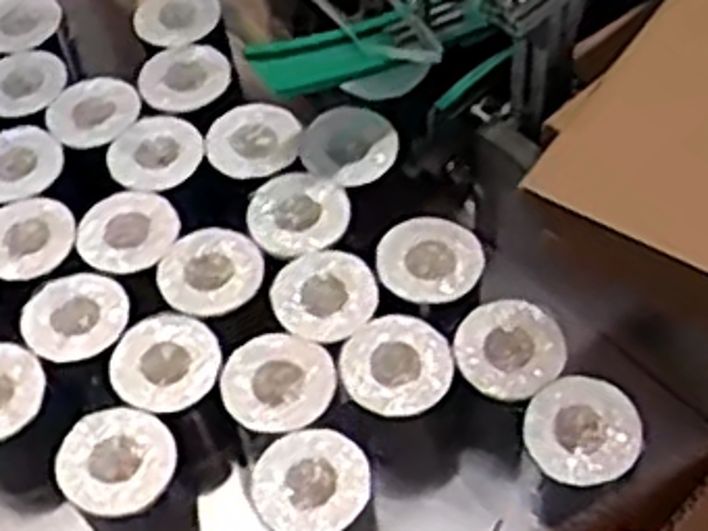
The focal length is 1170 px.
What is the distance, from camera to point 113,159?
111.1 cm

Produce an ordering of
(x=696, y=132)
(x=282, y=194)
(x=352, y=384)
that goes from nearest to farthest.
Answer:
(x=352, y=384)
(x=282, y=194)
(x=696, y=132)

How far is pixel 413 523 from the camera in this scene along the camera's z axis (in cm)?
101.5

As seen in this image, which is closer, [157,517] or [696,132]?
[157,517]

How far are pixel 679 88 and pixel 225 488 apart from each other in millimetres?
592

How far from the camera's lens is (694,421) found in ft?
3.441

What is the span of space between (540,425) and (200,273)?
0.325m

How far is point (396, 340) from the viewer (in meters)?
0.992

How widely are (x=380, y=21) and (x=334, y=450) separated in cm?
45.3

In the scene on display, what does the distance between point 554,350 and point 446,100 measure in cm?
32.9

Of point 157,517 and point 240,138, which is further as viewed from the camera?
point 240,138

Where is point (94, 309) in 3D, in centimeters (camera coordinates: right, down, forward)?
(-22.7, 3.8, 101.9)

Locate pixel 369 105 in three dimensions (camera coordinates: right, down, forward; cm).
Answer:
(1.5, -15.6, 113.7)

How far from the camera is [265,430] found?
0.956 meters

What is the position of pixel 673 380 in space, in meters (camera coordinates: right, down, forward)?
(0.292, 0.105, 1.066)

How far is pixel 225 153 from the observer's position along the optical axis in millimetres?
1134

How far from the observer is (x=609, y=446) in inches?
36.95

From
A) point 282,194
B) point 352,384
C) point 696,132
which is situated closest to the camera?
point 352,384

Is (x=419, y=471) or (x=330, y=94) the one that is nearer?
(x=419, y=471)

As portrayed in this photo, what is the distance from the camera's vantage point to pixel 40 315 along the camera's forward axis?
101.6 centimetres

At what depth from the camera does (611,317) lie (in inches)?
44.52

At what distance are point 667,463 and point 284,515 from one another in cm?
38.0

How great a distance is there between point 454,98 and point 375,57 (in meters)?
0.135
